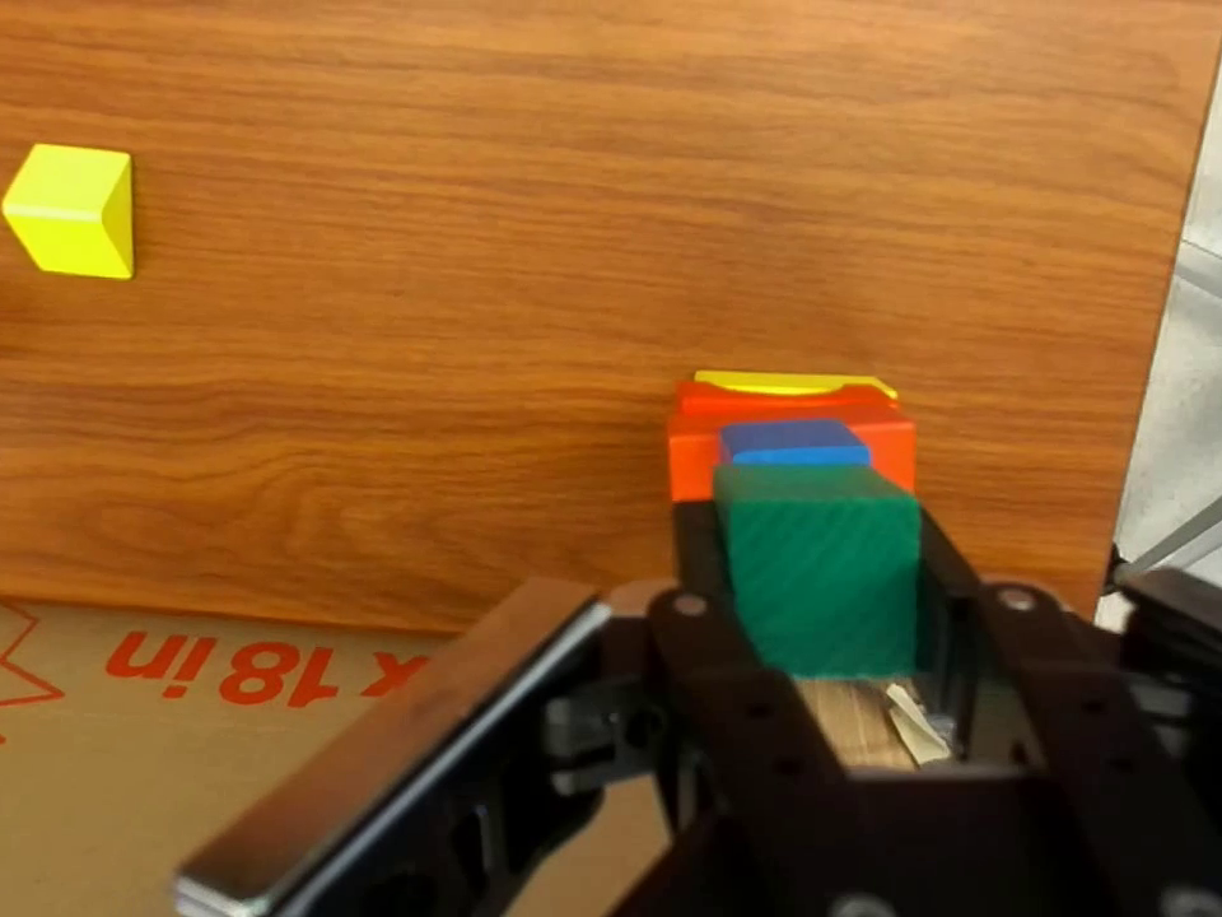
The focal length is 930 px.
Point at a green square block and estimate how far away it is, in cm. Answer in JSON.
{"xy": [819, 520], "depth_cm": 15.5}
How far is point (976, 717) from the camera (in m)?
0.124
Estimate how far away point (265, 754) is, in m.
0.324
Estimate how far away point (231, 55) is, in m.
0.296
